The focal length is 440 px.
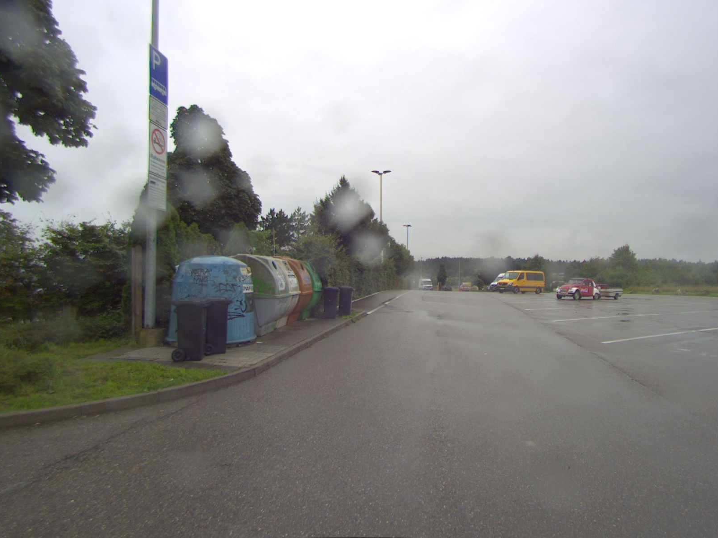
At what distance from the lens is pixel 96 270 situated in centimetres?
1036

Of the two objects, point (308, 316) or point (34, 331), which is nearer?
point (34, 331)

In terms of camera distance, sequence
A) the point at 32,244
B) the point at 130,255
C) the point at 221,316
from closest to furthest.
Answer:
the point at 221,316, the point at 130,255, the point at 32,244

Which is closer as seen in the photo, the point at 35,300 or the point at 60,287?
the point at 35,300

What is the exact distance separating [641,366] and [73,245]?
11.5 meters

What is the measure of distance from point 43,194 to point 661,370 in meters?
9.44

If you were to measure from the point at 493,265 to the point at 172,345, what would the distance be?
62.3 metres

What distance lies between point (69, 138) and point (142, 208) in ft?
6.78

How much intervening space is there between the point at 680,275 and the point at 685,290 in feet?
124

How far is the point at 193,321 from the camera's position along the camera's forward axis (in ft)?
22.5

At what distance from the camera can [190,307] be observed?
6694 mm

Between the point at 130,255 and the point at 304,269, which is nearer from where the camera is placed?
the point at 130,255

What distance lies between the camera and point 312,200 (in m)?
24.5

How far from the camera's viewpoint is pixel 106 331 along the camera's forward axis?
29.7 feet

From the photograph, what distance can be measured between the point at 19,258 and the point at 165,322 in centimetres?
432

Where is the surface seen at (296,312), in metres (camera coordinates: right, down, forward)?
(-1.78, 1.18, 12.56)

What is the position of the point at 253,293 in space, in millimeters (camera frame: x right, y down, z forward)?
(-2209, 502, 9216)

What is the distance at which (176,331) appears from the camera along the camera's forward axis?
665 cm

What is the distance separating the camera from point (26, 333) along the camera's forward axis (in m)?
7.57

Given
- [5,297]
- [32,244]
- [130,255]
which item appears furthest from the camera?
[32,244]

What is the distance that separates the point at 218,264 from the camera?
26.0 ft

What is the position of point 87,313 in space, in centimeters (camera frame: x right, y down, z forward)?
(-619, 97, 1007)

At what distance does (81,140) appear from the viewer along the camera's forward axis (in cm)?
689
